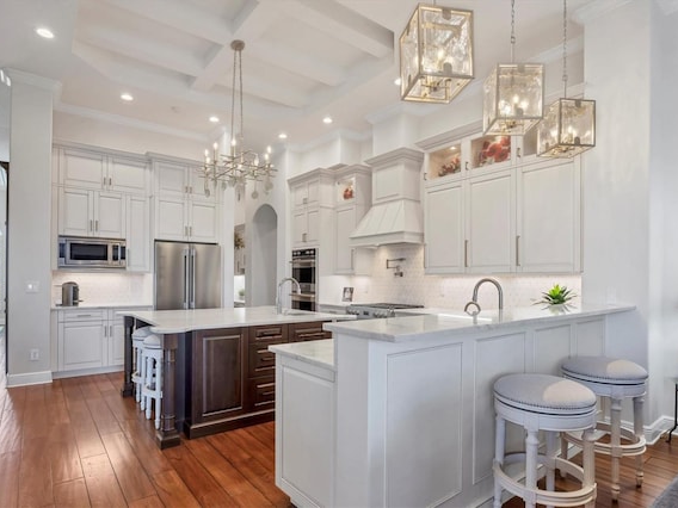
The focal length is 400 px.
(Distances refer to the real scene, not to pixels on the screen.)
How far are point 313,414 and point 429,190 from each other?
357cm

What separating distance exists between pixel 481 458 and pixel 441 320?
786 millimetres

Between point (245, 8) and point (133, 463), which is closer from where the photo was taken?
point (133, 463)

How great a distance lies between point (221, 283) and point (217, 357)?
3185mm

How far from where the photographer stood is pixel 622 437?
9.11 feet

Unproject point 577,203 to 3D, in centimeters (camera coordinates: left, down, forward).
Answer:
(-215, -46, 356)

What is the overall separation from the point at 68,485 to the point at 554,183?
4.43 m

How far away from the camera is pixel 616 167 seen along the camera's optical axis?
3266 millimetres

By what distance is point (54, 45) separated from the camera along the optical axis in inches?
165

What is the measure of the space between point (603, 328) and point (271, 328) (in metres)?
2.79

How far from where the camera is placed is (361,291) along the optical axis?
20.8 ft

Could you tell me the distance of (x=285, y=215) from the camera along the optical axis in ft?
23.3

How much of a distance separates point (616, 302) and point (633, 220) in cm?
68

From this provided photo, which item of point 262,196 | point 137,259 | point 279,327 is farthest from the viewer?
point 262,196

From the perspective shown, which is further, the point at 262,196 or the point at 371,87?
the point at 262,196

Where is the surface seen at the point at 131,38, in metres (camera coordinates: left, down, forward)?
(2.25, -2.35, 4.41)

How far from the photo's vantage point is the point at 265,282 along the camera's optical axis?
8.31m

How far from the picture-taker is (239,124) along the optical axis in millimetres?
6251

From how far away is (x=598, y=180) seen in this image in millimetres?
3368

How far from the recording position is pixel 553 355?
2.60 meters

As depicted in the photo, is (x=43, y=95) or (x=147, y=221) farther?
(x=147, y=221)

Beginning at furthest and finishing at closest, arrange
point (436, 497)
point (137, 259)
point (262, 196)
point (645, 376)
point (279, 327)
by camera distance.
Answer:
1. point (262, 196)
2. point (137, 259)
3. point (279, 327)
4. point (645, 376)
5. point (436, 497)

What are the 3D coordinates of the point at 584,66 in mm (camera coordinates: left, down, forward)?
(-2253, -1725, 3615)
